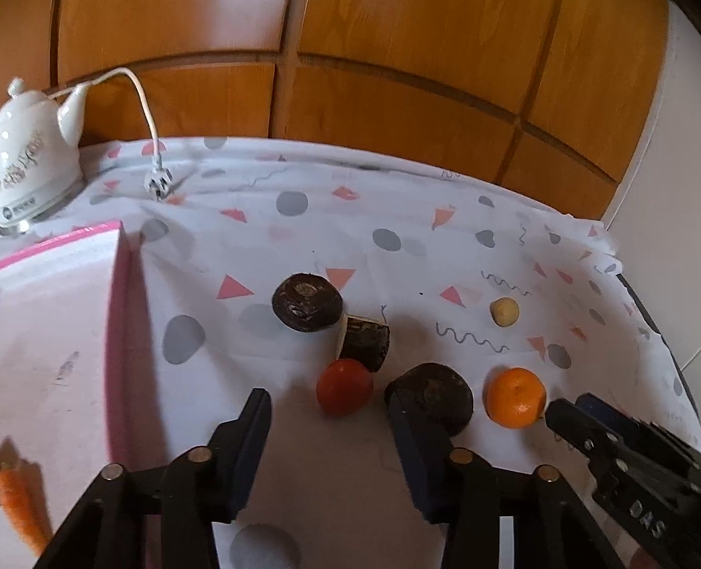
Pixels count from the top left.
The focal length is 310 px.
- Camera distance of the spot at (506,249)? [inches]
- 14.1 in
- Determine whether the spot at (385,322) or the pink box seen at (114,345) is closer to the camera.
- the pink box seen at (114,345)
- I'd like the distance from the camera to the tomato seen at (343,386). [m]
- 0.148 m
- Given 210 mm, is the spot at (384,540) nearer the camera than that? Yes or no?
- yes
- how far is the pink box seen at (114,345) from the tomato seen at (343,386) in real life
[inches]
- 5.0 in
